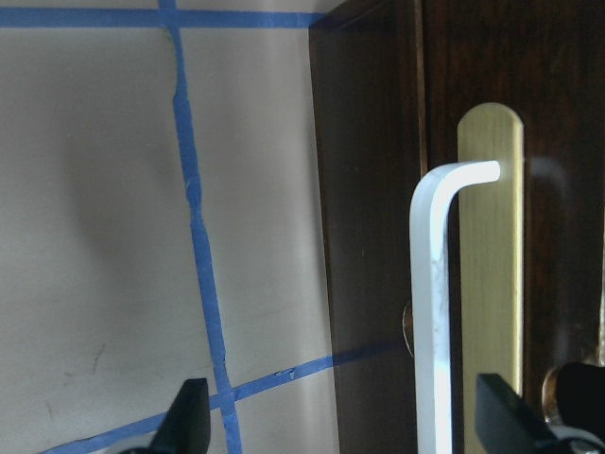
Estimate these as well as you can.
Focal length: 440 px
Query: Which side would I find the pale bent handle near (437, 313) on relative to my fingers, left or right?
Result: For the pale bent handle near (437, 313), it's right.
